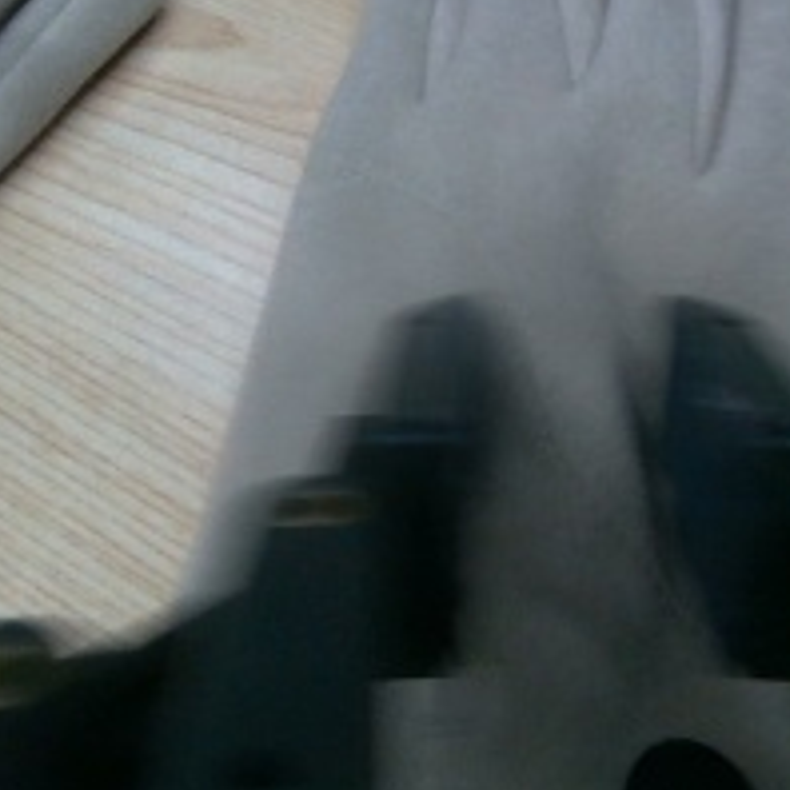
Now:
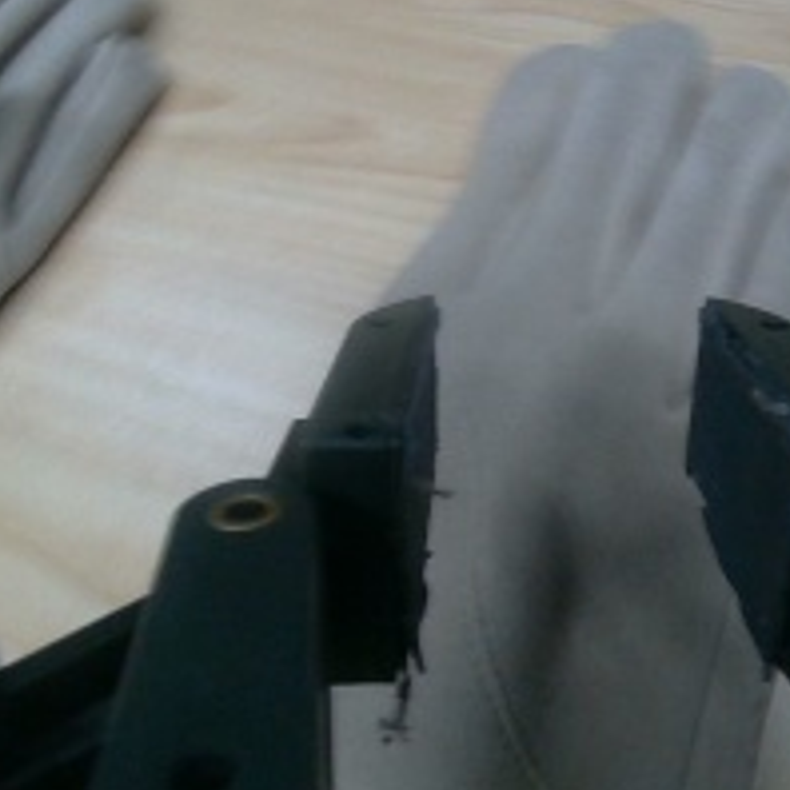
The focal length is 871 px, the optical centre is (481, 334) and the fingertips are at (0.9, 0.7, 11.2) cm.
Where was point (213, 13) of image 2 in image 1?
out of view
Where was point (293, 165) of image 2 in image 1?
[302, 142]
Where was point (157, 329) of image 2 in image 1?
[73, 352]
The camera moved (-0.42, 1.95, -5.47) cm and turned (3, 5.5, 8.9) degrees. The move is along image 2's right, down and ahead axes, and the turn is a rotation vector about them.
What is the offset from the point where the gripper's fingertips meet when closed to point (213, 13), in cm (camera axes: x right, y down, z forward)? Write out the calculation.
Same point in image 1: out of view, so can't triangulate
Depth ≈ 22.6 cm
Right of the camera = (x - centre x) * depth / focal length = (213 - 481) * 22.6 / 871 = -7.0 cm
Down from the camera = (y - centre y) * depth / focal length = (13 - 334) * 22.6 / 871 = -8.3 cm
From the fingertips = (right, down, depth) - fingertips = (-7.0, -8.3, 22.6) - (0.9, 0.7, 11.2) = (-7.9, -9.0, 11.4) cm
Between the fingers? no
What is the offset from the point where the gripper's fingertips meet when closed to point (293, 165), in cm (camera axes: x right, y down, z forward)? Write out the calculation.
Same point in image 1: (302, 142)
Lens distortion: small
Without the rotation = (302, 142) rotated by (-3, -5.5, -8.9) degrees = (190, 222)
Shift in x = 190 - 293 = -103 px
Pixels from centre = 190 - 481 = -291 px
Depth = (focal length * move right - pixels from centre * move ahead) / shift = (871 * (-0.42) - (-291) * (-5.47)) / (-103) = (-365.82 - 1591.77) / (-103) = -1957.59 / (-103) = 19.0 cm
Right of the camera = (x - centre x) * depth / focal length = (293 - 481) * 19.0 / 871 = -4.1 cm
Down from the camera = (y - centre y) * depth / focal length = (165 - 334) * 19.0 / 871 = -3.7 cm
From the fingertips = (right, down, depth) - fingertips = (-4.1, -3.7, 19.0) - (0.9, 0.7, 11.2) = (-5.0, -4.4, 7.8) cm
Between the fingers? no
